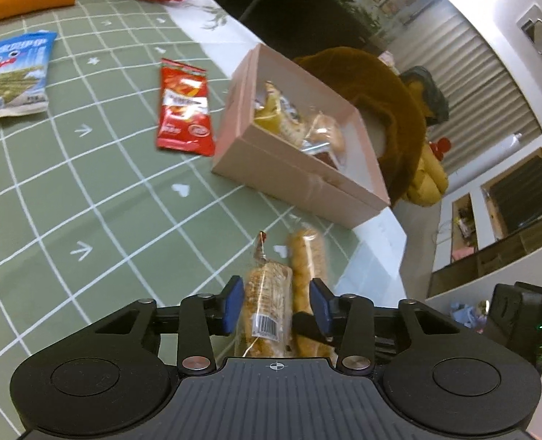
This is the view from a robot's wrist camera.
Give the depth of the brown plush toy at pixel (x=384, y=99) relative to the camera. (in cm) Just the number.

68.1

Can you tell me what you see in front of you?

I see a green tabletop with a grid of white lines, holding a pale open box of wrapped packets and several loose packets, with a fuzzy brown object behind it and my black gripper fingers around a long wrapped pack.

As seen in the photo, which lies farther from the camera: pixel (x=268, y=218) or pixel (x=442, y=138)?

pixel (x=442, y=138)

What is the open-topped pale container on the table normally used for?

Holding and storing small items

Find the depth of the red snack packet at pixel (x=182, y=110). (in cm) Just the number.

25.6

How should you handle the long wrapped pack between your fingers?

Grip it gently to avoid crushing it

